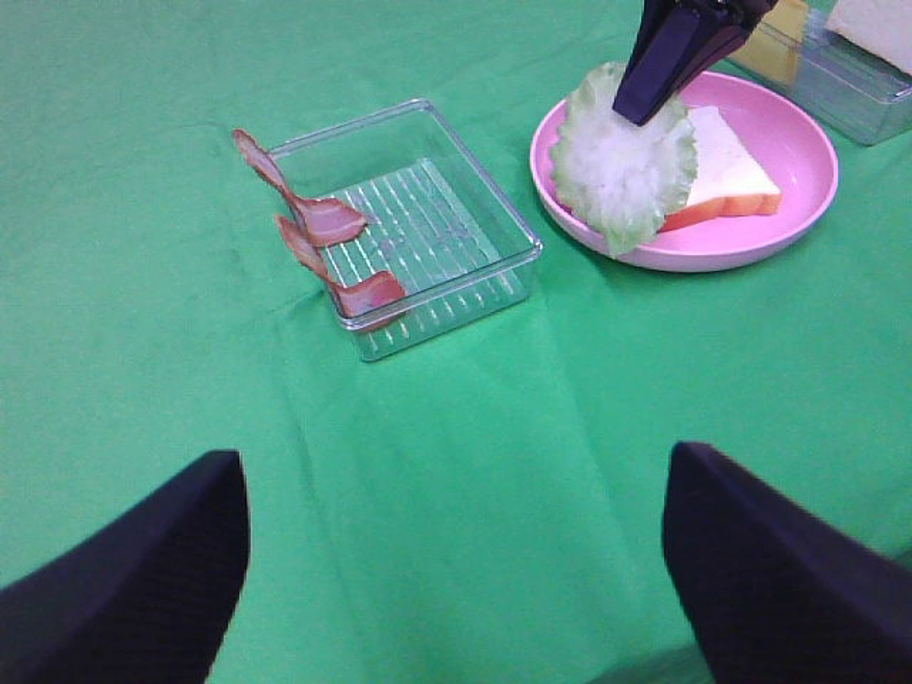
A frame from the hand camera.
Where does the bread slice at [733, 185] sit, left or right, with respect to the gripper?
A: left
B: right
Answer:
B: right
Along the approach axis only, how far from the fingertips to the bread slice at [733, 185]?
A: 380 millimeters
B: 1237 millimeters
C: 685 millimeters
D: 210 millimeters
Answer:
A: 380 millimeters
